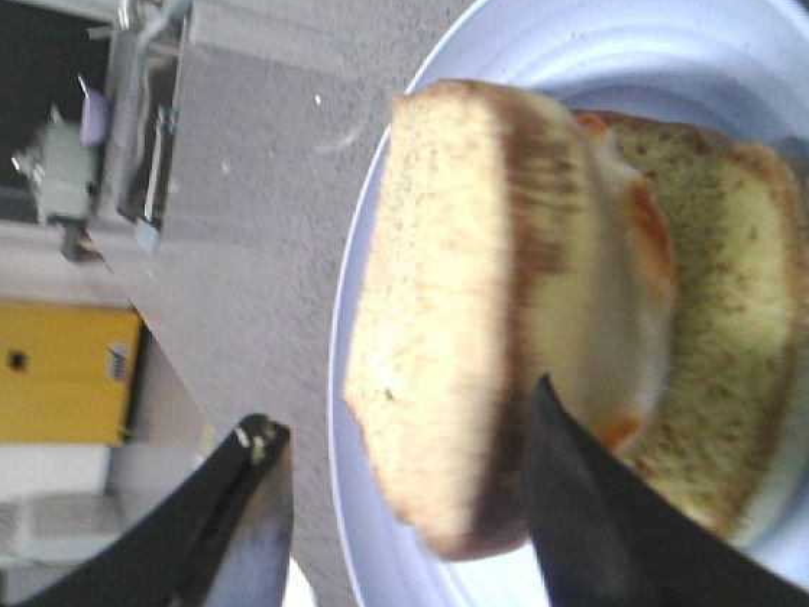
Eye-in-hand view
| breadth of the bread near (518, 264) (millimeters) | 71 |
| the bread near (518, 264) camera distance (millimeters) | 135 |
